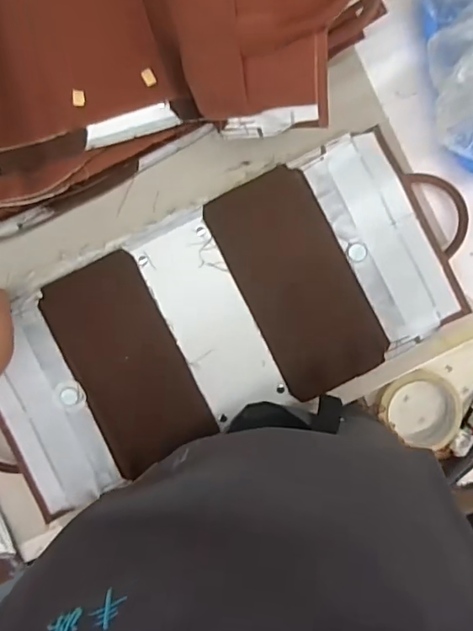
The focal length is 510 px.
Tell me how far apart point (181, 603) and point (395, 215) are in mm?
459

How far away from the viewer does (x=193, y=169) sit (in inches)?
22.39

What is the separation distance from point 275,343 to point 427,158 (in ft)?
0.881

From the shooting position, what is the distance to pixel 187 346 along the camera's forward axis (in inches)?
22.96

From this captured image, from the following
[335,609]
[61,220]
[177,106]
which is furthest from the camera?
[61,220]

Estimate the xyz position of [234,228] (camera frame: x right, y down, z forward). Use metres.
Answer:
(-0.003, -0.099, 0.575)

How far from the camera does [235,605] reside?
23.4 centimetres

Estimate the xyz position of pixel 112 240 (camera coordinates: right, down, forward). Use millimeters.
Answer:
(-143, -87, 582)

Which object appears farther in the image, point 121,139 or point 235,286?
point 235,286

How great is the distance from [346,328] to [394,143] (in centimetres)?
21.5

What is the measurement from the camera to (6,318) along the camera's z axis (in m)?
0.512

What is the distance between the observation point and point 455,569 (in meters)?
0.225

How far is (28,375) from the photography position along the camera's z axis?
1.867 feet

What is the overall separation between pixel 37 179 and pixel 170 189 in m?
0.145

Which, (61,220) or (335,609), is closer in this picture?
(335,609)

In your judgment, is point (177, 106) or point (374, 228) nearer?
point (177, 106)

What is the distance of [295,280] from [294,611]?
394 mm

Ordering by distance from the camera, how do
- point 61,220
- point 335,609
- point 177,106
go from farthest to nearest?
point 61,220, point 177,106, point 335,609

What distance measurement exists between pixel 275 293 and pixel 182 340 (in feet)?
0.393

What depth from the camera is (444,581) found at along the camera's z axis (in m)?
0.222

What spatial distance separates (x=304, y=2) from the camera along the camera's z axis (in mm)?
412

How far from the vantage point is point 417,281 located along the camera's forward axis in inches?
22.51

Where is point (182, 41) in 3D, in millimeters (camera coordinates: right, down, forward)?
(-50, -250, 455)
